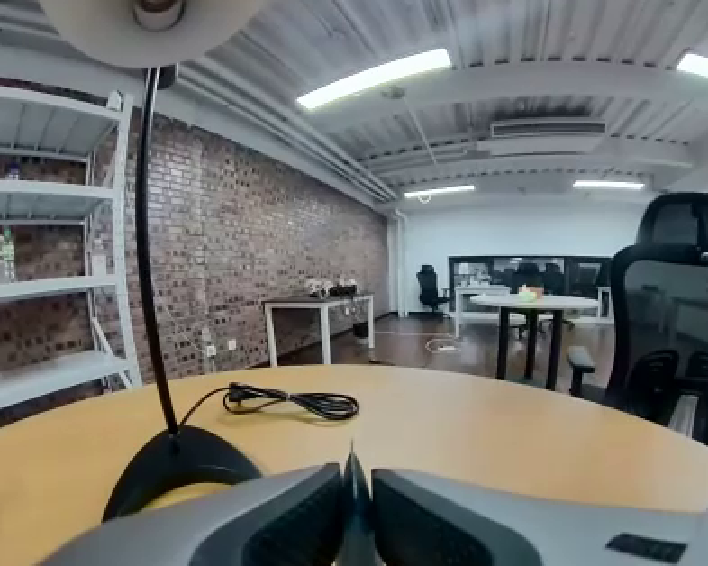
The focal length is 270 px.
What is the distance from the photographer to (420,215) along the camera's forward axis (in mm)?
5564

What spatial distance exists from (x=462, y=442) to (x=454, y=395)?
0.421 feet

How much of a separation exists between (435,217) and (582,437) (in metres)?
5.602

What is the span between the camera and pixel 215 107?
230.2cm

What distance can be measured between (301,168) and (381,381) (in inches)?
140.41

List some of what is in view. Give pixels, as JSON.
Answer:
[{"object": "white shelf", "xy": [22, 190]}]

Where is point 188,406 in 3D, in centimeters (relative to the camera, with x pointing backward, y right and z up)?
(-35.5, -26.0, -18.5)

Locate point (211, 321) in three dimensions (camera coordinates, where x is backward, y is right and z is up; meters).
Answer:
(-2.230, -1.265, -0.318)

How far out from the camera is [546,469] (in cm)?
19.1

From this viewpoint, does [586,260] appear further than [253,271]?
Yes

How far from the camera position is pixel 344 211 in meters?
4.548

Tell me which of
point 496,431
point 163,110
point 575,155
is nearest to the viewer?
point 496,431

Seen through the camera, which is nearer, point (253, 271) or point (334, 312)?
point (253, 271)

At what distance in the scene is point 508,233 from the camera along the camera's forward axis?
15.904 feet

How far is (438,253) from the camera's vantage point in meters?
5.424

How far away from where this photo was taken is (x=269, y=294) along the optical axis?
2913mm

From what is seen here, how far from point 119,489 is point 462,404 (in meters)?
0.415

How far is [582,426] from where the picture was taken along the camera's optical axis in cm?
24.9
